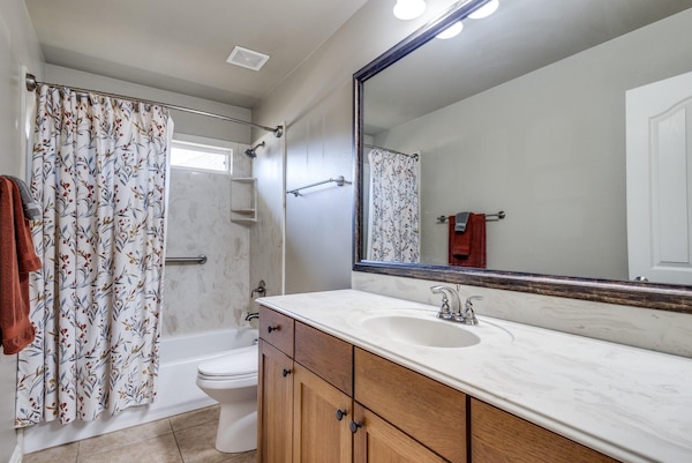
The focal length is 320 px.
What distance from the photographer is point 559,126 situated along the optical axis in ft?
3.33

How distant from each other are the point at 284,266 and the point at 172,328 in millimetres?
1229

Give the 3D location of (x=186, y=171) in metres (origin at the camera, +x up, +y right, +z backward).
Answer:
(0.54, -1.44, -2.95)

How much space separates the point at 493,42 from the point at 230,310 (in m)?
2.91

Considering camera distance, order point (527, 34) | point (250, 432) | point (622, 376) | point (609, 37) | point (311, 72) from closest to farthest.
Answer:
point (622, 376), point (609, 37), point (527, 34), point (250, 432), point (311, 72)

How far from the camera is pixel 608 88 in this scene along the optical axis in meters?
0.91

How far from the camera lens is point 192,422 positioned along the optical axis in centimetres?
216

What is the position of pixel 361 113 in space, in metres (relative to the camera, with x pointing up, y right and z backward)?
(0.64, 0.09, -1.76)

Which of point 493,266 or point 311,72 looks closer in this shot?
point 493,266

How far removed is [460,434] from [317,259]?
154 centimetres

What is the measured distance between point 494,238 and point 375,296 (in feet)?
2.09

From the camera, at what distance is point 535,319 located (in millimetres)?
1008

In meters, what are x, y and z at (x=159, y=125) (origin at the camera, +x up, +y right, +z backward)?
(0.72, -1.27, -2.23)

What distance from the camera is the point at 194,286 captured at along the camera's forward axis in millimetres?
2948

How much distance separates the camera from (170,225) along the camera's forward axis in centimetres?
287

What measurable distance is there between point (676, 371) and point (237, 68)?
2819mm

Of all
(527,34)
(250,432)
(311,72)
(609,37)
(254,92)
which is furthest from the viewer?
(254,92)

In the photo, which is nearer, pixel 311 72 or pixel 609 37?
pixel 609 37

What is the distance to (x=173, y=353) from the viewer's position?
9.00 ft

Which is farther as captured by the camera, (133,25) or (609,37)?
(133,25)

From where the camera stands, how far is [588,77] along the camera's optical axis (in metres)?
0.95

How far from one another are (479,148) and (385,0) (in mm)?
986

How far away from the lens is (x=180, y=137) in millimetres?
2906
